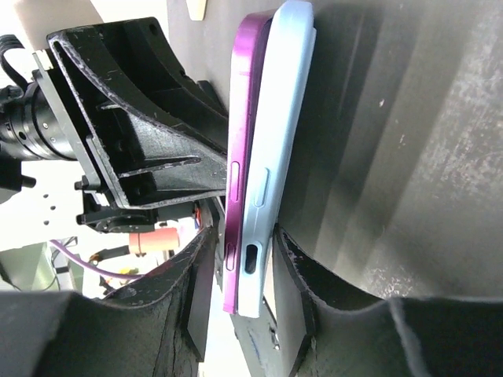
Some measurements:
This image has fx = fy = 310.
The light blue phone case located at 292,34 fixed: must the gripper move left to align with it?
A) No B) Yes
A) No

is the purple phone located at 250,42 close enough for the fingertips if they can only reach 4 cm?
A) No B) Yes
A) No

So if the arm pushes the gripper 1 cm forward, do the fingertips end up past the light blue phone case located at 292,34 or not?
A) No B) Yes
A) No

